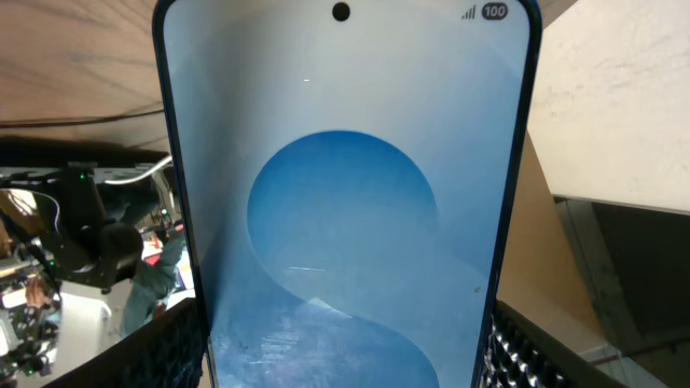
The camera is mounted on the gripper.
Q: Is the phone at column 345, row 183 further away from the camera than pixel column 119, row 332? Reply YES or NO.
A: NO
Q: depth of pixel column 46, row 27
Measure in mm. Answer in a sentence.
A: Along the camera's viewing axis, pixel column 46, row 27 is 216 millimetres out.
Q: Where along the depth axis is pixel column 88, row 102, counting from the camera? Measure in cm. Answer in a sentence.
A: From the viewpoint of this photo, pixel column 88, row 102 is 33.1 centimetres away.
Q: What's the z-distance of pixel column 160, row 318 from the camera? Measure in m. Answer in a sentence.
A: The distance from the camera to pixel column 160, row 318 is 0.078 metres.
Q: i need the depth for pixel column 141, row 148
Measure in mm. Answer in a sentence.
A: Along the camera's viewing axis, pixel column 141, row 148 is 529 millimetres out.
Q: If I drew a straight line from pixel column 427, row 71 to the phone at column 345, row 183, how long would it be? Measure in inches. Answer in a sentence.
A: Between pixel column 427, row 71 and the phone at column 345, row 183, the distance is 1.1 inches.
